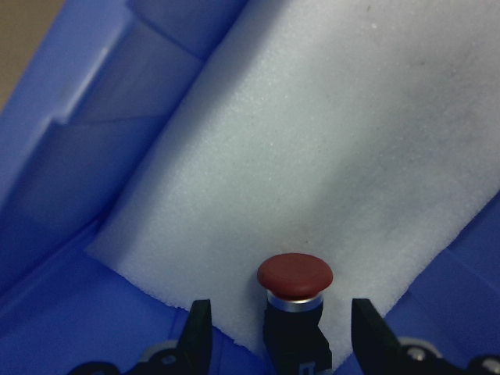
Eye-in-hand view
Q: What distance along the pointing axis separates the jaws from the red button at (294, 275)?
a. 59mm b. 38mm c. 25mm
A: c
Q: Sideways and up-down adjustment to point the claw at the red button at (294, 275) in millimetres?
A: right 9mm, up 11mm
